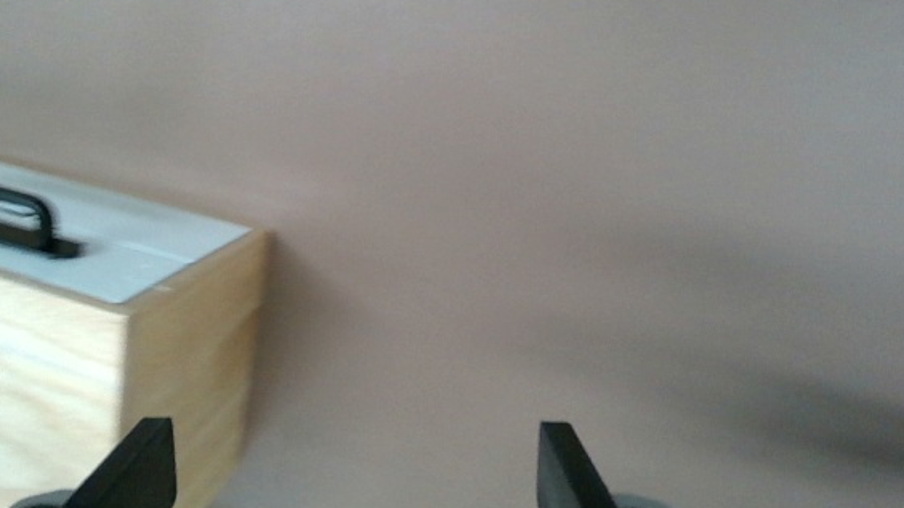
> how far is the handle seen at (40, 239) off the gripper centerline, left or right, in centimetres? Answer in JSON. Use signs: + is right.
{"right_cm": -22.9}
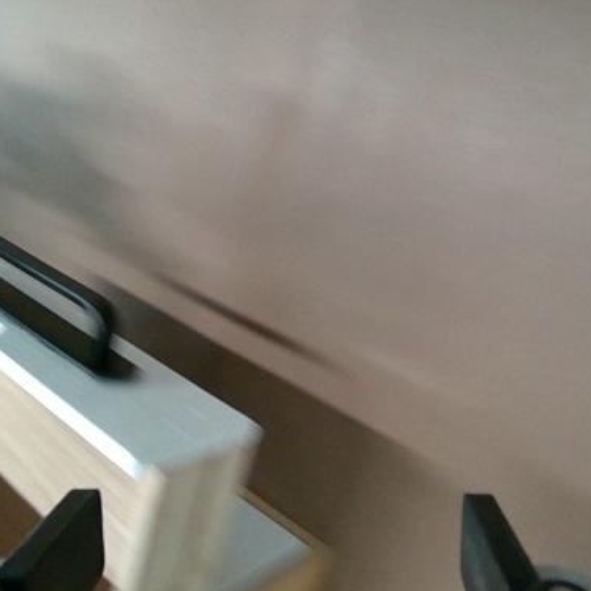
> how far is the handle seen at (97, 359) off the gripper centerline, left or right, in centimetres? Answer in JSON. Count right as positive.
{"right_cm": -11.5}
